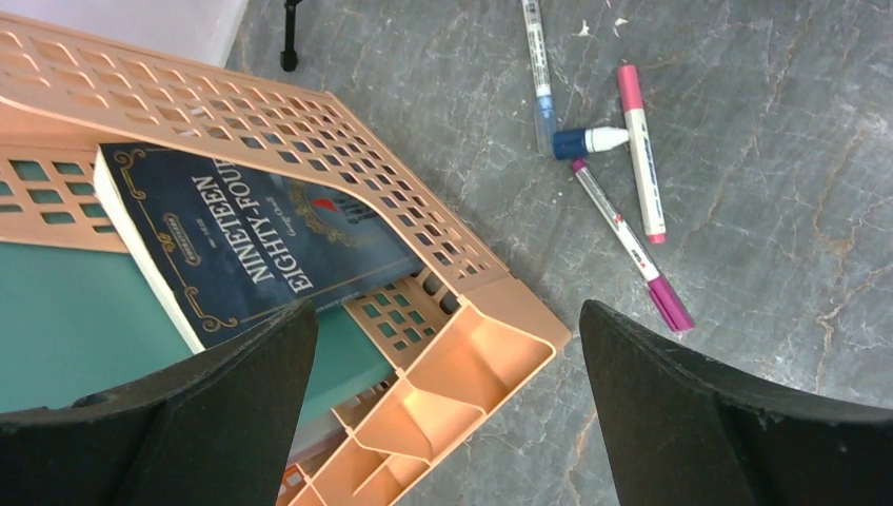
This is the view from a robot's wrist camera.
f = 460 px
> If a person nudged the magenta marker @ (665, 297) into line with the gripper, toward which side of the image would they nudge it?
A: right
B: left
B
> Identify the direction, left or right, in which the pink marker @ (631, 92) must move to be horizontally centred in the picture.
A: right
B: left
B
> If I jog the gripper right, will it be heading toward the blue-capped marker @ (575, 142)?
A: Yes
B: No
A
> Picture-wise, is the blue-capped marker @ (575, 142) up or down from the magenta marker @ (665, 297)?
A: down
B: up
B
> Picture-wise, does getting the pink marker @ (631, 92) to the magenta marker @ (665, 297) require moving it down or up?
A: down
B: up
A
